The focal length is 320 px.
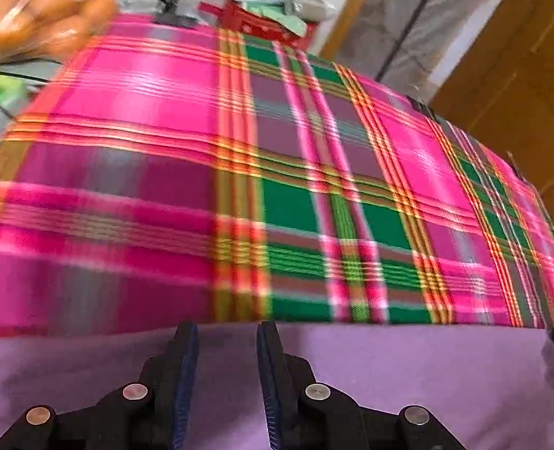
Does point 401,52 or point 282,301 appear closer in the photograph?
point 282,301

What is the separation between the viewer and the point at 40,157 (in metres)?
0.149

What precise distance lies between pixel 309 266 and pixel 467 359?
131 millimetres

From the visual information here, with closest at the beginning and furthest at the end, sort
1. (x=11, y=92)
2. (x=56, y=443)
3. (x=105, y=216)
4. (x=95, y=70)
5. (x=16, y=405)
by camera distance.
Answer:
(x=56, y=443), (x=16, y=405), (x=105, y=216), (x=95, y=70), (x=11, y=92)

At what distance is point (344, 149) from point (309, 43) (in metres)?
0.852

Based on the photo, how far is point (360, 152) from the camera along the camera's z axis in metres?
0.264

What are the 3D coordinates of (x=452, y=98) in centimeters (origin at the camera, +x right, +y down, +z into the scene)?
(97.6, -69.4, 149.2)

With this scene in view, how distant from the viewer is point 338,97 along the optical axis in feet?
1.013

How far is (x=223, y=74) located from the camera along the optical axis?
26.0cm

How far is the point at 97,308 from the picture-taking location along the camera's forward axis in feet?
0.401

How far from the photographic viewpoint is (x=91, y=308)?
121 millimetres

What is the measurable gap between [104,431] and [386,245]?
7.71 inches

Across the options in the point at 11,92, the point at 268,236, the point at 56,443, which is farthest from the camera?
the point at 11,92

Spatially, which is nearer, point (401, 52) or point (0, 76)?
point (0, 76)

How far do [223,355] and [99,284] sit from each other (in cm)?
6.5

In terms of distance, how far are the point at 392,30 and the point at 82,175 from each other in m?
1.641

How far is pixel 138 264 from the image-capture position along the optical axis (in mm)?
141

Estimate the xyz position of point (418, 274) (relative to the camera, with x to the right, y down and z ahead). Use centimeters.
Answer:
(9.9, 3.3, 20.9)

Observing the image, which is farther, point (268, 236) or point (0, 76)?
point (0, 76)

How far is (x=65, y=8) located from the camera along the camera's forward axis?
0.317 meters

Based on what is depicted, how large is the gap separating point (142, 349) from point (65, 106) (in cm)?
17.4

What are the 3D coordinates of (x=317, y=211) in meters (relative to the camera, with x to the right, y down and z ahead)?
(0.026, -0.009, 0.204)

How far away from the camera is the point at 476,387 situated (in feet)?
0.557
